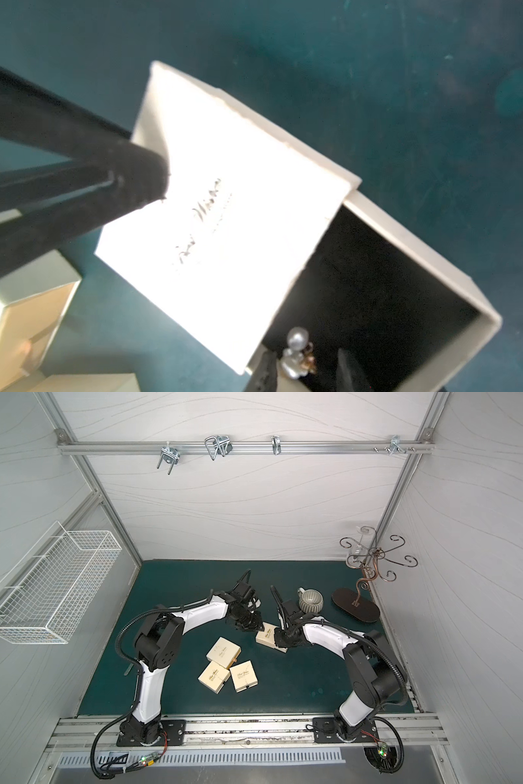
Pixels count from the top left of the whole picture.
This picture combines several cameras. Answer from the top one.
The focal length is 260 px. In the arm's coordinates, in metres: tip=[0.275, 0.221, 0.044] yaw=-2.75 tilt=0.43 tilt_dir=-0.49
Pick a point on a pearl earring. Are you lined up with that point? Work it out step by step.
Pearl earring: at (295, 351)
Going straight down, the gripper lands at: (306, 348)
Offset right in the image ≈ -0.004 m
Offset up in the image ≈ -0.002 m
Image right, in the arm's axes = (cos(yaw), sin(yaw)) = (cos(-2.75), sin(-2.75)) = (-0.924, -0.382)
Image up, in the arm's axes = (-sin(yaw), cos(yaw)) = (0.382, -0.924)
Move = offset right × image right + offset up × image up = -0.004 × (-0.924, -0.382) + (-0.002) × (0.382, -0.924) = (0.003, 0.003) m
New position = tip + move = (0.275, 0.221) + (0.003, 0.003) = (0.278, 0.224) m
Length of the move = √(0.003² + 0.003²) = 0.004 m
Lined up (within 0.02 m)? 0.004 < 0.02, so yes
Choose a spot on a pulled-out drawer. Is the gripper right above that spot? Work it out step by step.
Pulled-out drawer: at (483, 314)
Going straight down, the gripper lands at: (306, 348)
Offset right in the image ≈ 0.057 m
Offset up in the image ≈ 0.028 m
Image right, in the arm's axes = (cos(yaw), sin(yaw)) = (cos(-2.75), sin(-2.75)) = (-0.924, -0.382)
Image up, in the arm's axes = (-sin(yaw), cos(yaw)) = (0.382, -0.924)
Move = offset right × image right + offset up × image up = 0.057 × (-0.924, -0.382) + 0.028 × (0.382, -0.924) = (-0.042, -0.048) m
New position = tip + move = (0.275, 0.221) + (-0.042, -0.048) = (0.233, 0.173) m
Length of the move = √((-0.042)² + (-0.048)²) = 0.064 m
Lined up (within 0.02 m)? 0.064 ≥ 0.02, so no
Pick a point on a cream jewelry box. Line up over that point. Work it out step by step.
Cream jewelry box: at (227, 218)
Going straight down, the gripper lands at: (306, 348)
Offset right in the image ≈ -0.025 m
Offset up in the image ≈ 0.052 m
Image right, in the arm's axes = (cos(yaw), sin(yaw)) = (cos(-2.75), sin(-2.75)) = (-0.924, -0.382)
Image up, in the arm's axes = (-sin(yaw), cos(yaw)) = (0.382, -0.924)
Move = offset right × image right + offset up × image up = -0.025 × (-0.924, -0.382) + 0.052 × (0.382, -0.924) = (0.043, -0.038) m
New position = tip + move = (0.275, 0.221) + (0.043, -0.038) = (0.318, 0.183) m
Length of the move = √(0.043² + (-0.038)²) = 0.057 m
Lined up before moving (within 0.02 m)? 0.057 ≥ 0.02, so no
